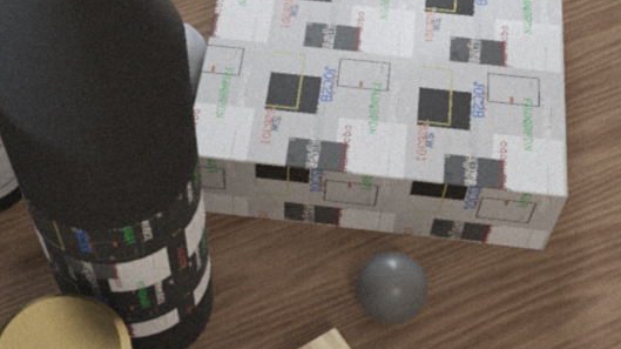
less depth (the ball located at (392, 288) vs the surface at (538, 21)) = The ball located at (392, 288)
the surface at (332, 147) camera range = 60.1 centimeters
farther item, the surface at (353, 196) vs the surface at (48, 123) = The surface at (353, 196)
